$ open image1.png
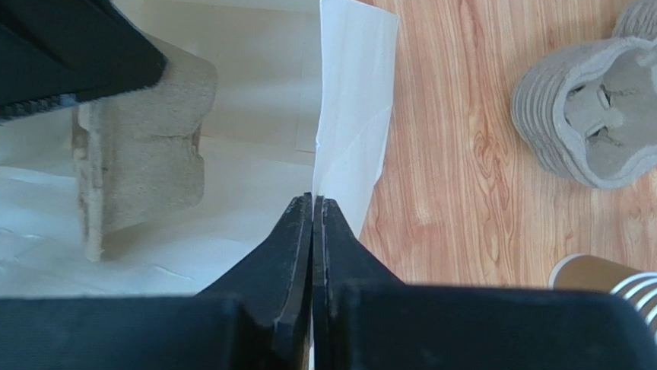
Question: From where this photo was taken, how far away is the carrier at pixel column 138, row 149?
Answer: It's about 6.8 inches away.

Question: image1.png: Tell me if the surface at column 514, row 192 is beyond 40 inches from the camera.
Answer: No.

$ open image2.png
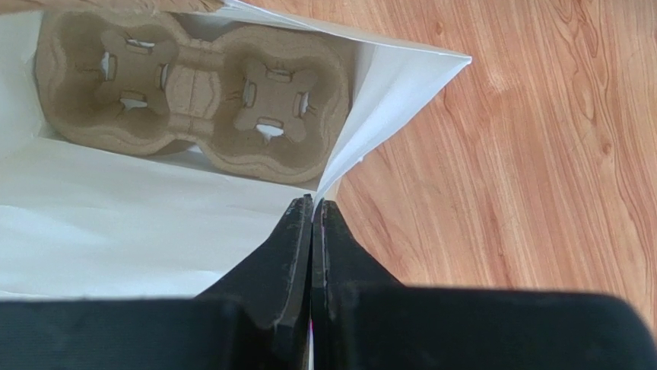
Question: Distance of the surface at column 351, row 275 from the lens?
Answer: The depth is 3.5 inches.

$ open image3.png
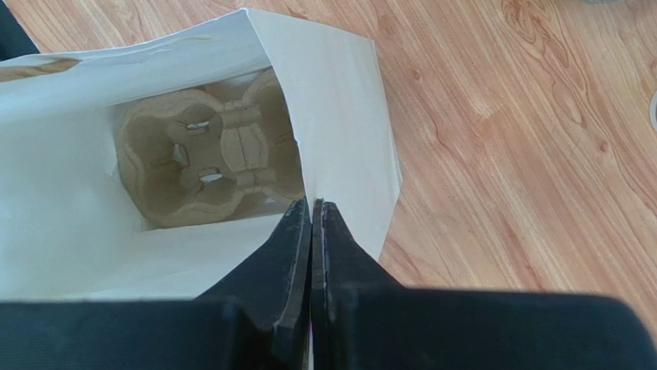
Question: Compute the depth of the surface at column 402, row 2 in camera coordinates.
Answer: 16.3 inches or so.

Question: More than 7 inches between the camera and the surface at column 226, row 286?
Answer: No.

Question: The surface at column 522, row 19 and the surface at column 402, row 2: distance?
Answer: Best guess: 4.2 inches.

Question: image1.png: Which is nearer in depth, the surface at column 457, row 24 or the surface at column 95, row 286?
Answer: The surface at column 95, row 286 sits closer.

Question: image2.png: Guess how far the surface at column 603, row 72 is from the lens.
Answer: Its depth is about 16.0 inches.

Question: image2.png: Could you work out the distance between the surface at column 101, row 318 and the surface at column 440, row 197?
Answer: ~16.1 inches

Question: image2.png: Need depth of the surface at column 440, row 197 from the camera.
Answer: It's roughly 16.8 inches from the lens.

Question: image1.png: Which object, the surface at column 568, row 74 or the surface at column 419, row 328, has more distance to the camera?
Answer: the surface at column 568, row 74

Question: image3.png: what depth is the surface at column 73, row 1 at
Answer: Roughly 15.8 inches.

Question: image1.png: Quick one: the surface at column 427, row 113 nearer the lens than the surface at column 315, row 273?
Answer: No.

